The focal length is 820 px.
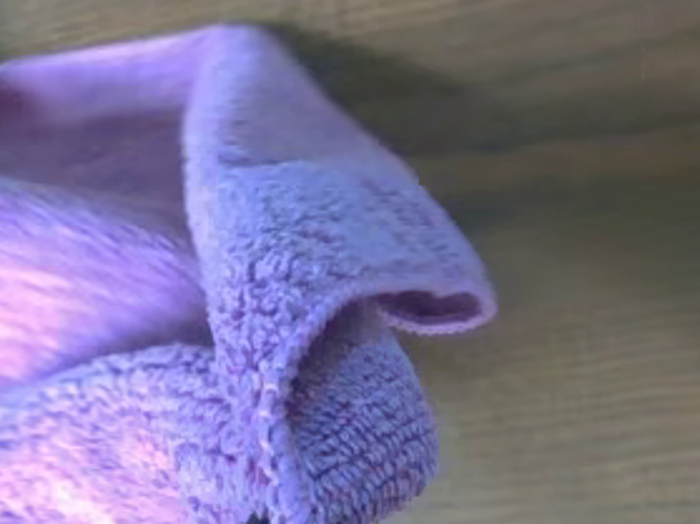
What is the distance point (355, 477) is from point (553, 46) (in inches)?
9.49

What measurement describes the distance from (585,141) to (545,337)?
6.9cm

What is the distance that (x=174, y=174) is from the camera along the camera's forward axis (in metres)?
0.30

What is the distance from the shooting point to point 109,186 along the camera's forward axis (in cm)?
31.0

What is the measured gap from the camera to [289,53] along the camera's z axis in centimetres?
32.1

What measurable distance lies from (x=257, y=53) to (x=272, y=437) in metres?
0.24

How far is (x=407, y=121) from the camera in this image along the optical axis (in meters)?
0.30

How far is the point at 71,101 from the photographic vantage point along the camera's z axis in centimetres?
33.5

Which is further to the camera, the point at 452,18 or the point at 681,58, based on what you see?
the point at 452,18

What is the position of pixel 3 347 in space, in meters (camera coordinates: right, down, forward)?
(-0.092, 0.022, 0.208)

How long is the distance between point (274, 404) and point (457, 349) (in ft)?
0.61

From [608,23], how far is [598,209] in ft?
0.23

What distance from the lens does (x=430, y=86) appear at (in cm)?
30.5

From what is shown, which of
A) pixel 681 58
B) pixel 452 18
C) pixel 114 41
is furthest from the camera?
pixel 114 41

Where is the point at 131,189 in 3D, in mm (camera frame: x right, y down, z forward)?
(-83, -28, 305)

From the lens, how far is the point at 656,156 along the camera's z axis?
0.912ft

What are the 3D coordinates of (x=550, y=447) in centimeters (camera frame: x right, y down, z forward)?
(6.3, 5.9, 26.1)

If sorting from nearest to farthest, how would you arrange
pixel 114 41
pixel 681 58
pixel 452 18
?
pixel 681 58
pixel 452 18
pixel 114 41

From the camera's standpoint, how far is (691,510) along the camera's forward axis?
0.809 feet

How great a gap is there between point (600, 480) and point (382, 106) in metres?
0.15

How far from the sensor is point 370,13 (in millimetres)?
320

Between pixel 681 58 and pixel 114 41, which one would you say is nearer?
pixel 681 58
